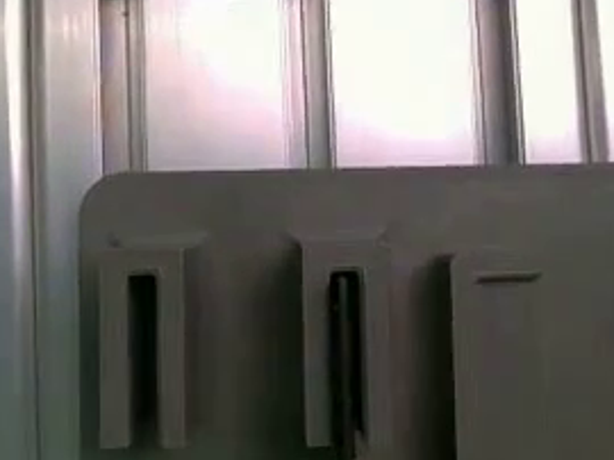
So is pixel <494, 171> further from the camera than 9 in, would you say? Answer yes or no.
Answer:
no
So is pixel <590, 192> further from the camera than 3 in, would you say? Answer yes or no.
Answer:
yes
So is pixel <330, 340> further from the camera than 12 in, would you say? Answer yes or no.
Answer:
no
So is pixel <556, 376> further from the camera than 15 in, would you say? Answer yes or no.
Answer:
no
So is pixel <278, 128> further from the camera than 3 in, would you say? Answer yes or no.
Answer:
yes
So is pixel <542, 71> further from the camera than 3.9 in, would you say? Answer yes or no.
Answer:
yes
